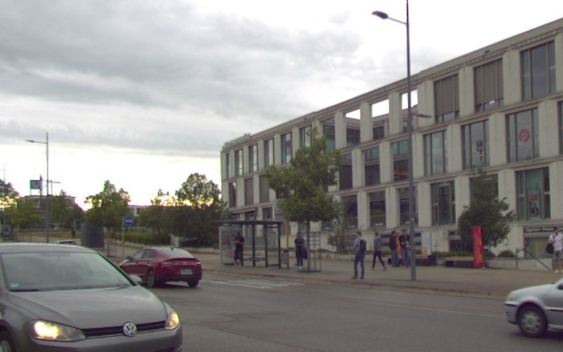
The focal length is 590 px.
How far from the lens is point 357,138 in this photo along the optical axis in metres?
66.7

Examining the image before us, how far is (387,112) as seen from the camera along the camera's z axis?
5139cm

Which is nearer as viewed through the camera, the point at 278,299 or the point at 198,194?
the point at 278,299

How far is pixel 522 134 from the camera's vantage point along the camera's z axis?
39.0 m

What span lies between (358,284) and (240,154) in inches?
2357

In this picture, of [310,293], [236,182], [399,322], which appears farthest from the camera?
[236,182]

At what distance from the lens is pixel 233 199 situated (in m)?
80.5

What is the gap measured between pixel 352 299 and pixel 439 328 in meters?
6.97

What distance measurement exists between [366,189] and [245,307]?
1517 inches

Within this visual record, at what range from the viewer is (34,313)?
6.68 metres

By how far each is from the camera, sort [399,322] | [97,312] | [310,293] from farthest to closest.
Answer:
[310,293]
[399,322]
[97,312]

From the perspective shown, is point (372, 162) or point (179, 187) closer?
point (179, 187)

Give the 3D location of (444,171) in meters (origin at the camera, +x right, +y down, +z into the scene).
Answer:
(12.77, -0.37, 45.48)

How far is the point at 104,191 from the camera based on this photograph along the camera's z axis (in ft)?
155

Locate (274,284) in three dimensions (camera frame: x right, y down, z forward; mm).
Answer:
(-278, 4448, 24791)

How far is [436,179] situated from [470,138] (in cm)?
410

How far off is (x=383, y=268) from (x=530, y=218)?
1634 cm

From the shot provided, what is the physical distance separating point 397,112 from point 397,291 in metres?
32.8

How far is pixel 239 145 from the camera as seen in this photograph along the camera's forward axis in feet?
256

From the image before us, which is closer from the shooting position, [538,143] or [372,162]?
[538,143]

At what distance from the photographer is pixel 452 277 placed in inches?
905

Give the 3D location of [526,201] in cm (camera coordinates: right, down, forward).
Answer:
(1652, 162, 3840)

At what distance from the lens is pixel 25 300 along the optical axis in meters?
6.87
